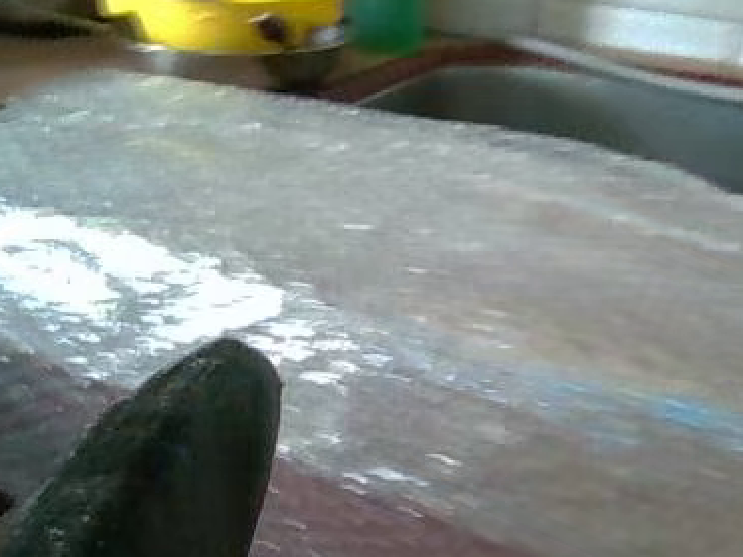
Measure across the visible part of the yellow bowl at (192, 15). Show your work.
True size: about 15.5 cm
Endpoints: (103, 15), (341, 15)
Size in pixels = 341 - 103 = 238 px
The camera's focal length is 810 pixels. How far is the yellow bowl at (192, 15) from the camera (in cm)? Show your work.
Distance = focal length * true size / size in pixels = 810 * 15.5 / 238 = 52.8 cm
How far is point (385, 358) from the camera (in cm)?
25.7
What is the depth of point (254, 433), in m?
0.094
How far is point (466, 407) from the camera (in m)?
0.247
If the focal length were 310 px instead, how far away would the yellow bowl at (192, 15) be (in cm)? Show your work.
Distance = focal length * true size / size in pixels = 310 * 15.5 / 238 = 20.2 cm
